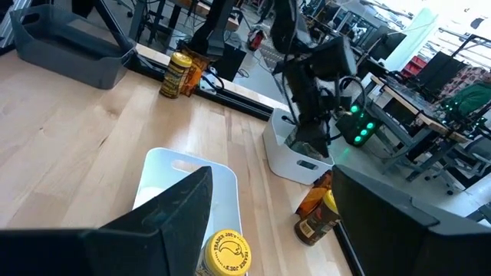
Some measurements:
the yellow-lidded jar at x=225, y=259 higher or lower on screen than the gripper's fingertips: lower
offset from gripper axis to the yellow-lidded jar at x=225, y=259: 29 mm left and 143 mm down
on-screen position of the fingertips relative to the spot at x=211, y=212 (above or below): above
